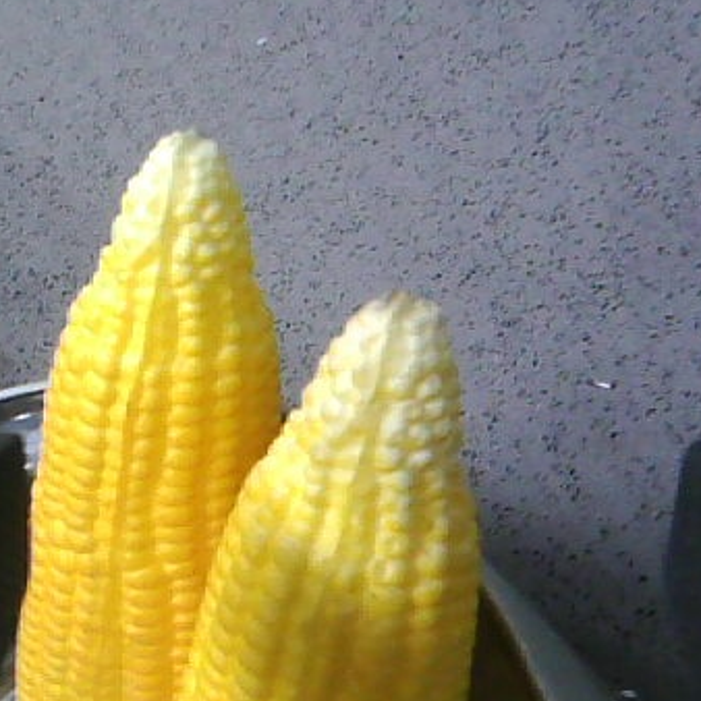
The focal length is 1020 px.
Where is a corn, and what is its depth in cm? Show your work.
Location: (328, 666)
Opposite edges: (227, 529), (478, 577)
Size in pixels = √((478 − 227)² + (577 − 529)²) = 256 px
Real size ≈ 3.8 cm
Depth = focal length × real size ÷ size in pixels = 1020 × 3.8 ÷ 256 = 15.1 cm
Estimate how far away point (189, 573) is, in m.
0.179
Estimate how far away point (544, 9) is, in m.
0.451
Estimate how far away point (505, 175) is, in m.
0.405
